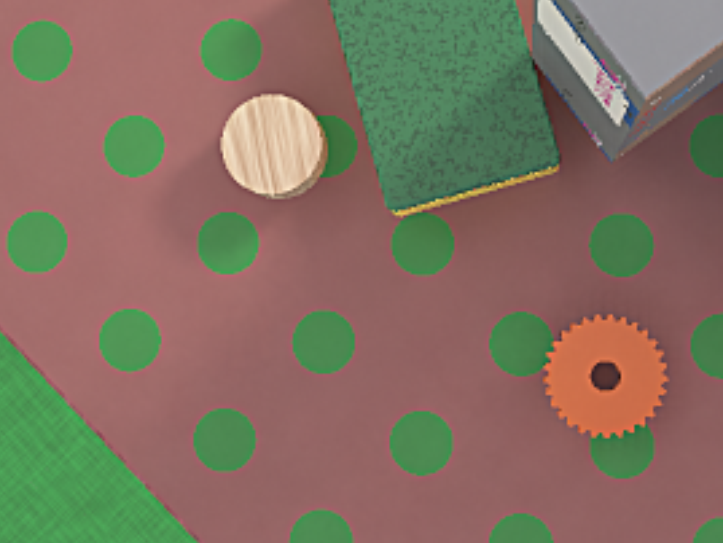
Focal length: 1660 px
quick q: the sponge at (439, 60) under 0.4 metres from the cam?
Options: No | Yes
No
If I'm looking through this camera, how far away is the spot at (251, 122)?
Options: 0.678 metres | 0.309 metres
0.678 metres
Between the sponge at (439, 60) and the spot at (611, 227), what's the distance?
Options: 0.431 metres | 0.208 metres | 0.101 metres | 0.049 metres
0.101 metres
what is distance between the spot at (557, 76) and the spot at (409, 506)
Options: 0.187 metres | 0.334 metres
0.187 metres
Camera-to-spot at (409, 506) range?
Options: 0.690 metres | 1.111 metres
0.690 metres
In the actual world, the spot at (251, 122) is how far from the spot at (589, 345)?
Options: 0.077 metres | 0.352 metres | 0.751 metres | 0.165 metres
0.165 metres
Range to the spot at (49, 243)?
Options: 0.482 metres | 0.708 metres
0.708 metres
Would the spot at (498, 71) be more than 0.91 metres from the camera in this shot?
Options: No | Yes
No
